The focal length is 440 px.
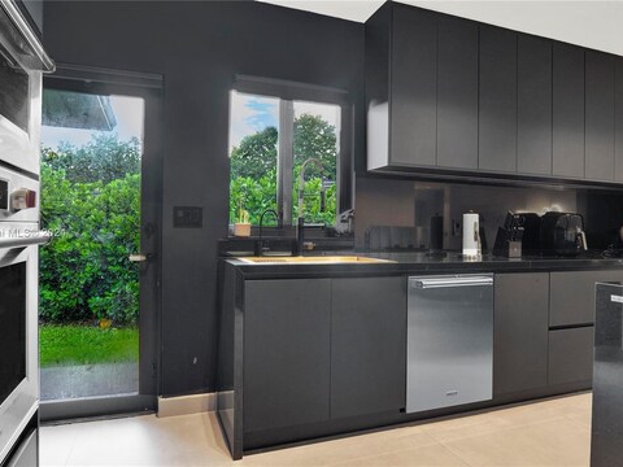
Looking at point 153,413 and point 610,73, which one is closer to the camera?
point 153,413

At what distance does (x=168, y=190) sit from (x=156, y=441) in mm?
1320

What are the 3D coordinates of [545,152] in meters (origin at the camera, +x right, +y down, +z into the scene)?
(1.70, -0.59, 3.14)

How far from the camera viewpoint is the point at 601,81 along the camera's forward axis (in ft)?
11.0

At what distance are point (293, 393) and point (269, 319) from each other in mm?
381

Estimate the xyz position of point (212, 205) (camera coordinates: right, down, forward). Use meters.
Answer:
(-0.58, -0.16, 2.56)

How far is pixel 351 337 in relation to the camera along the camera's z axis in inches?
85.7

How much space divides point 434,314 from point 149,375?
1665 millimetres

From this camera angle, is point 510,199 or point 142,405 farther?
point 510,199

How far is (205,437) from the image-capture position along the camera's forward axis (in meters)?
2.21

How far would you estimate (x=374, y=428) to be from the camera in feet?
7.51

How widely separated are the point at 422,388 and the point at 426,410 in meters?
0.14

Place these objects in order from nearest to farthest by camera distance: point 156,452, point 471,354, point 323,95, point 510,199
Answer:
point 156,452 → point 471,354 → point 323,95 → point 510,199

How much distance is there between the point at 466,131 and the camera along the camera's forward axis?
2.88m

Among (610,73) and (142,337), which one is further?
(610,73)

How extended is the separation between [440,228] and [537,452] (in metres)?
1.51

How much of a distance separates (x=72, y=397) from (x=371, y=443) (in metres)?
1.65

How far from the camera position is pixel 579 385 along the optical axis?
111 inches

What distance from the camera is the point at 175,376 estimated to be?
2.50 m

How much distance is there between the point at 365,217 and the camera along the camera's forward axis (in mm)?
2909

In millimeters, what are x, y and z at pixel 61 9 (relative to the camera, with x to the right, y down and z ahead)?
(-1311, -1176, 2297)

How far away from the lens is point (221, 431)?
7.45 feet

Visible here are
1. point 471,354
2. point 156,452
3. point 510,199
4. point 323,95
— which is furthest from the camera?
point 510,199
